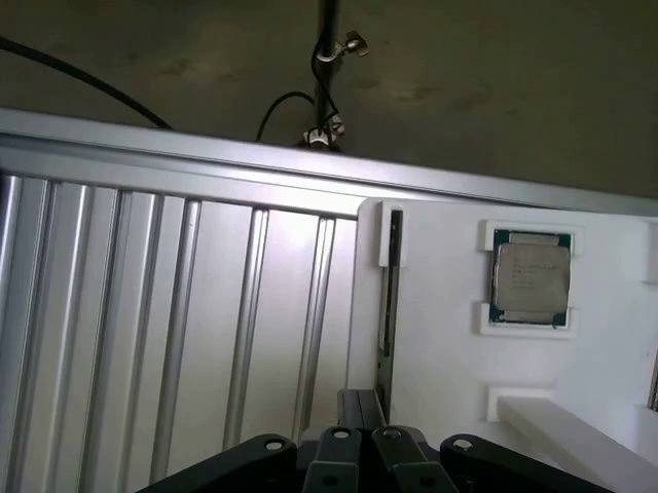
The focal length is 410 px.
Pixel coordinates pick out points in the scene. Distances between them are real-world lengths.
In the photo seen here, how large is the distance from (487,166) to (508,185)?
0.959m

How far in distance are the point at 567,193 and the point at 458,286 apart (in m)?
0.091

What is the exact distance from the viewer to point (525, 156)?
3.712 ft

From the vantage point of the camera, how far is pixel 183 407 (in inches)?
9.24

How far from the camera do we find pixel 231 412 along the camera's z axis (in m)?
0.237

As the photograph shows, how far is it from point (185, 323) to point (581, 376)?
0.235 meters

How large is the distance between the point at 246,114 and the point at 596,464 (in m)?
1.095

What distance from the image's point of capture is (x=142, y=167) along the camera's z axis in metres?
0.234

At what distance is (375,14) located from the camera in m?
1.127

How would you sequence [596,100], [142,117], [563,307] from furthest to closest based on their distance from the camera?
[596,100] > [142,117] > [563,307]

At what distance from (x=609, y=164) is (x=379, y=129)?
66.9 centimetres

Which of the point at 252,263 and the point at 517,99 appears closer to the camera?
the point at 252,263

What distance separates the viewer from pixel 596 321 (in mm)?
237

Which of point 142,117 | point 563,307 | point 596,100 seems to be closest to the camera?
point 563,307

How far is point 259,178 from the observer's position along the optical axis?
24.1cm

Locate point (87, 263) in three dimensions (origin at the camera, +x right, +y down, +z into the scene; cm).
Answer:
(-13.9, 0.7, 23.2)

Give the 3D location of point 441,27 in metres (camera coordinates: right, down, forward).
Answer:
(0.321, -0.636, 1.137)

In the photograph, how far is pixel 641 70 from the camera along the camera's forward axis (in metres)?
1.170

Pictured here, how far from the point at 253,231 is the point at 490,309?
5.61 inches

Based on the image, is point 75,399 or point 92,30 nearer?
point 75,399

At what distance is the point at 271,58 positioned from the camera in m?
1.106

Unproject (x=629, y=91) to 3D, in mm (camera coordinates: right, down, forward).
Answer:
(877, -464, 1163)
